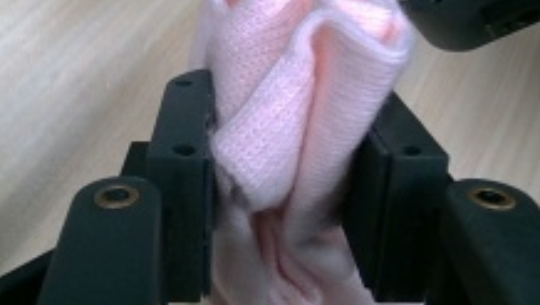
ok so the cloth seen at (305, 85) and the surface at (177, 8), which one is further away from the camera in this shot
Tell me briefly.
My answer is the surface at (177, 8).
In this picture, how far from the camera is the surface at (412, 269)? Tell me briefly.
Close to 0.086 metres.
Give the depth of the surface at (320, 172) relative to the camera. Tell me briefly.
Looks like 0.093 metres.
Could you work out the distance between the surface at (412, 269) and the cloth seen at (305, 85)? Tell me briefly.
approx 0.033 metres
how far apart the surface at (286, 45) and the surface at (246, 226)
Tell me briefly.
That's roughly 0.033 metres.
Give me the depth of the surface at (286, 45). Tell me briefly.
Its depth is about 0.091 metres.
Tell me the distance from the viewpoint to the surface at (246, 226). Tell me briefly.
About 0.097 metres from the camera.
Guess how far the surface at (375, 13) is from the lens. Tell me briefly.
Looks like 0.088 metres.
